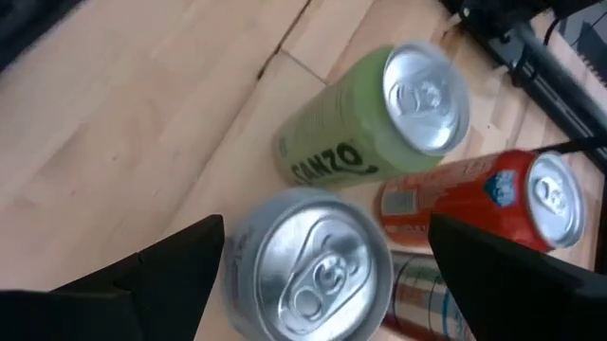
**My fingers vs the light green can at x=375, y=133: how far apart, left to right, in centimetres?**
2.2 right

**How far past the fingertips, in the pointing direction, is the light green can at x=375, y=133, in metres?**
0.040

